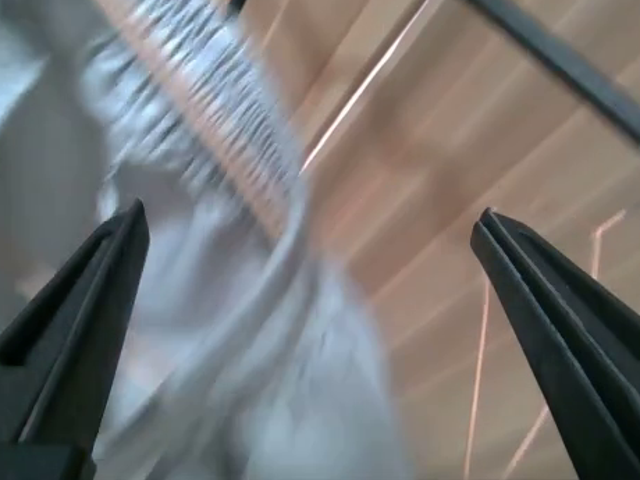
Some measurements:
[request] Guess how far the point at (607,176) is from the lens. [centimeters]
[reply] 64.5cm
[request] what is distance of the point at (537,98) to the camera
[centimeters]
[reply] 65.2cm
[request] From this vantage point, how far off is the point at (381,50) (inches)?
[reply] 28.5in
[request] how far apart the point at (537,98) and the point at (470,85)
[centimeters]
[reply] 9.2cm
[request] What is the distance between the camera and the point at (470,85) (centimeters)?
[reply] 69.1cm
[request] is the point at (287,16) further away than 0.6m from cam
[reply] yes
